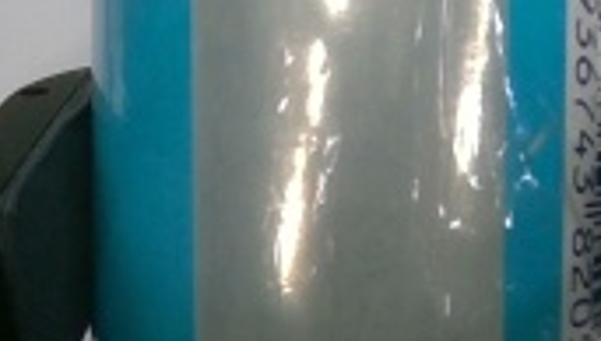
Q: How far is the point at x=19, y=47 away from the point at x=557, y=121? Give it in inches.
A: Approx. 7.7 inches.
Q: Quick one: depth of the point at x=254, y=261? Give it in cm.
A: Approx. 7.7 centimeters.
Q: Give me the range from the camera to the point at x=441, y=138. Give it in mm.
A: Approx. 77 millimeters.
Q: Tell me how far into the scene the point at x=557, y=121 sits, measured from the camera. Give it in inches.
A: Approx. 3.2 inches.
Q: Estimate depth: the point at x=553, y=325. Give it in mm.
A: Approx. 81 millimeters.
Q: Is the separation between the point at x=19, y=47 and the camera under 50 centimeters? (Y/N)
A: Y.
